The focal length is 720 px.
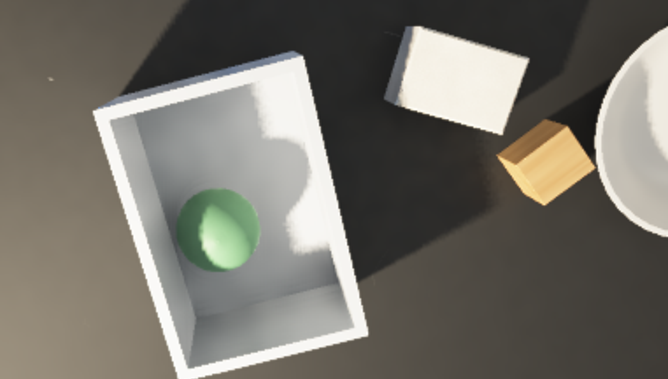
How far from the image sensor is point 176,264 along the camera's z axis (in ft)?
1.238

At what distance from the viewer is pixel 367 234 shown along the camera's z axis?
1.310 ft

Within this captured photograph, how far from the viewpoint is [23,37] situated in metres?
0.355

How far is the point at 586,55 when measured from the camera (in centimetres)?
39.2

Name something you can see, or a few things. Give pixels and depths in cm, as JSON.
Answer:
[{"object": "ball", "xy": [218, 230], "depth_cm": 34.2}, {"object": "bin", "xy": [283, 193], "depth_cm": 38.5}, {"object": "block", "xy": [454, 79], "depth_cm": 35.4}]

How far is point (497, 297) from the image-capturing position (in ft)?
1.367

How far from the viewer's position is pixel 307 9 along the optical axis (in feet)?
1.213

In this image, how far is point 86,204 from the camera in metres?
0.377

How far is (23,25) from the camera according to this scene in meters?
0.354
